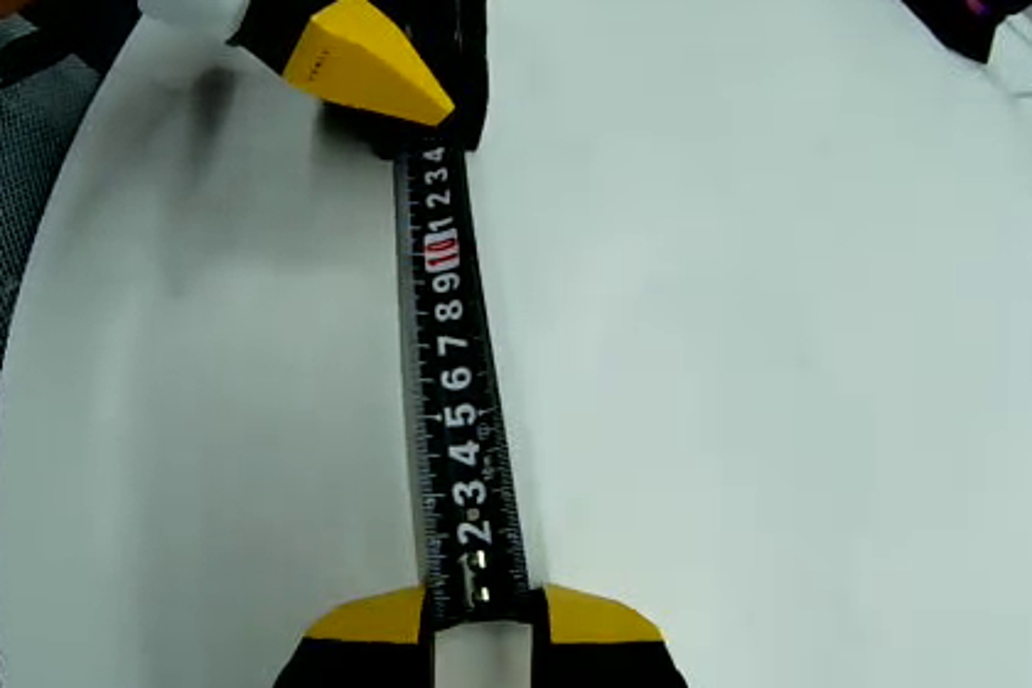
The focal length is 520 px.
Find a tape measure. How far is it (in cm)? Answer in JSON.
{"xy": [475, 566], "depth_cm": 10.6}
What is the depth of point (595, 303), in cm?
15.5
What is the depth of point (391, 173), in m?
0.177
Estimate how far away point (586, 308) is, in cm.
15.4
